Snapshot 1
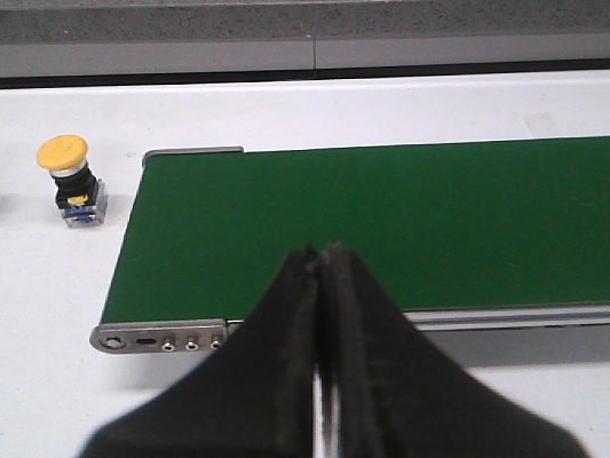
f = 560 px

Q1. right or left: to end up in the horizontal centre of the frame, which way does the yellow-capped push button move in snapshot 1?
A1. right

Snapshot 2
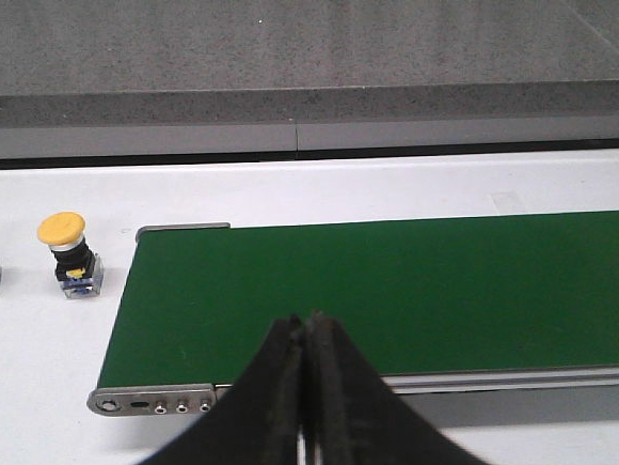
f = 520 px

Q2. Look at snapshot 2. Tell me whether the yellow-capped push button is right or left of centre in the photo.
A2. left

